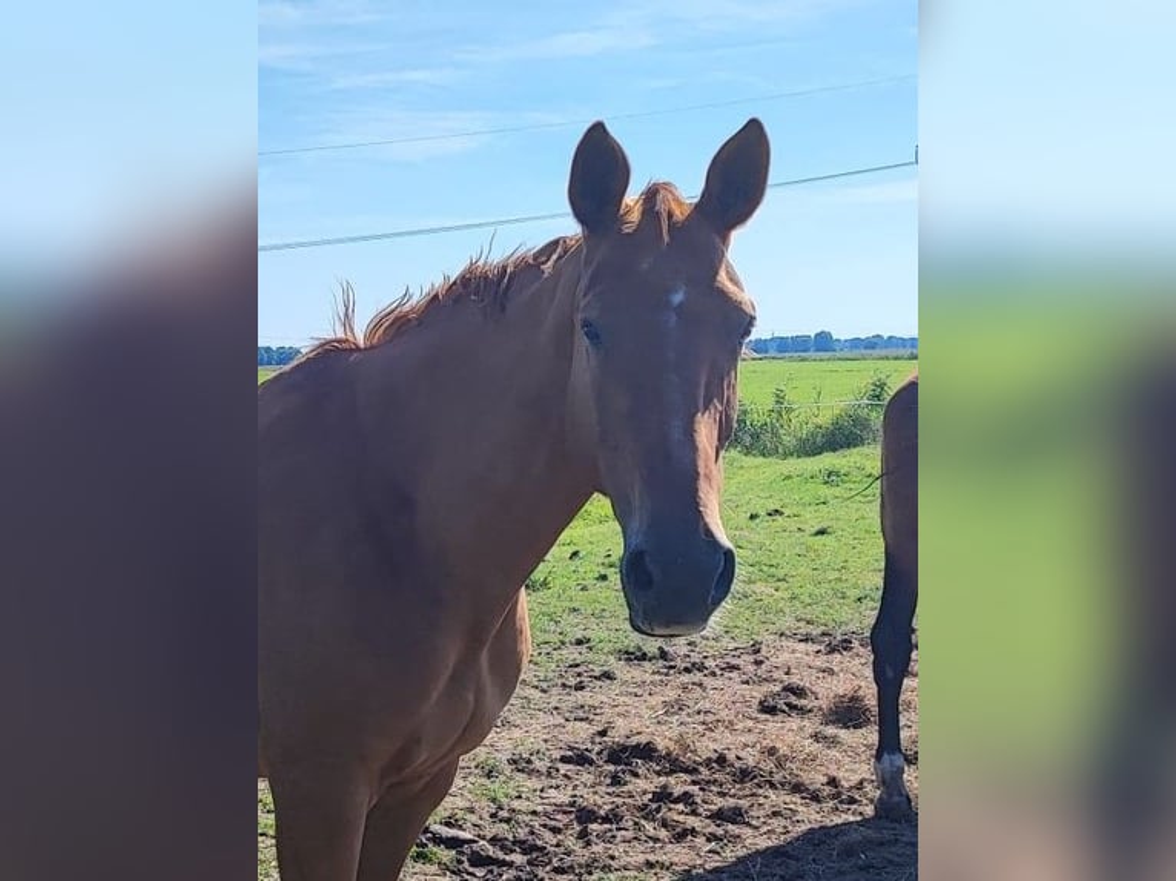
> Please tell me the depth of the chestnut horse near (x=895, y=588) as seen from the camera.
Maybe 195.2 inches.
